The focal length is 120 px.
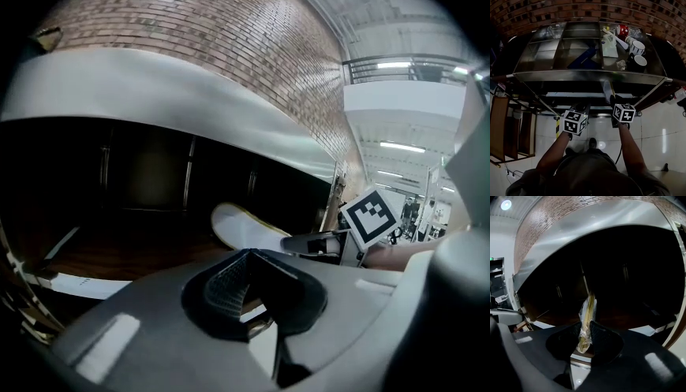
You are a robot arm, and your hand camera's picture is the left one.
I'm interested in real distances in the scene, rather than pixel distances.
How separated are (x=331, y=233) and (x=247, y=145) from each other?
0.17 meters

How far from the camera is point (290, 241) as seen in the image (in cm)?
19.4

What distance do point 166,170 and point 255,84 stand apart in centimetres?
76.3

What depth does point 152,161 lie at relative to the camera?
40.4cm

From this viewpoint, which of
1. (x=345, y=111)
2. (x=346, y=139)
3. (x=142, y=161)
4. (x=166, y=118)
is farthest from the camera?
(x=346, y=139)

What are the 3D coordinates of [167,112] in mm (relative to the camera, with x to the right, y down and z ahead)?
(-72, -76, 84)

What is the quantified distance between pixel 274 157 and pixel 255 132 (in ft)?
0.15

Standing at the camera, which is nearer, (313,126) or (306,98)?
(306,98)

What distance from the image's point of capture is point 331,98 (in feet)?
3.88

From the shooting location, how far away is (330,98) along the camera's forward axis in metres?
1.17

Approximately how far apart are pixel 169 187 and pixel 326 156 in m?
0.58

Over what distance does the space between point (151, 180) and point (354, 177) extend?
13.611ft

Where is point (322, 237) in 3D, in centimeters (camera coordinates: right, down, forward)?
(11.8, 6.4, 15.7)

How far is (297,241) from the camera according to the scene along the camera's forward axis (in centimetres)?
18.4

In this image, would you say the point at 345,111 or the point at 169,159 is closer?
the point at 169,159

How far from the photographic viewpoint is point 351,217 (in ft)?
0.40

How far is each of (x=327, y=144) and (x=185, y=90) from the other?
1.79 meters

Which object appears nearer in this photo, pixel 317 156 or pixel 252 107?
pixel 252 107

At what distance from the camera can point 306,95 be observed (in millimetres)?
895

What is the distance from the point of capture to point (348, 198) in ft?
8.81

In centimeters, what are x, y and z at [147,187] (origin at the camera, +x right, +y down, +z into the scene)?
(-40.2, -3.4, 41.7)

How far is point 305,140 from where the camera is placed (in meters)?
0.20

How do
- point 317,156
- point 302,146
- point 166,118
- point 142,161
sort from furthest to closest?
point 142,161 → point 317,156 → point 302,146 → point 166,118
